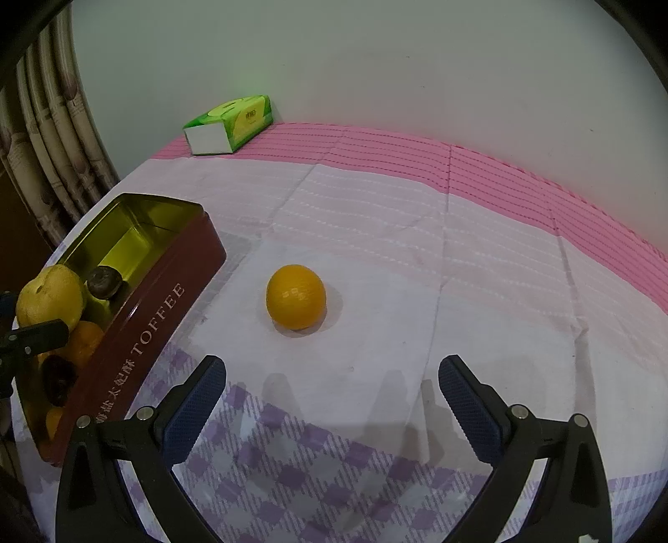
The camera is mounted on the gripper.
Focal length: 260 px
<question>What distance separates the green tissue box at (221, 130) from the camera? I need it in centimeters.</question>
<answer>Around 30.3 centimeters.</answer>
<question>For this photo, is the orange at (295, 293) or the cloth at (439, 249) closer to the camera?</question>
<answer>Closer: the orange</answer>
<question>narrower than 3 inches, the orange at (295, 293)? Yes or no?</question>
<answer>yes</answer>
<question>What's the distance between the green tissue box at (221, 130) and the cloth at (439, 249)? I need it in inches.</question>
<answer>Best guess: 13.2 inches.</answer>
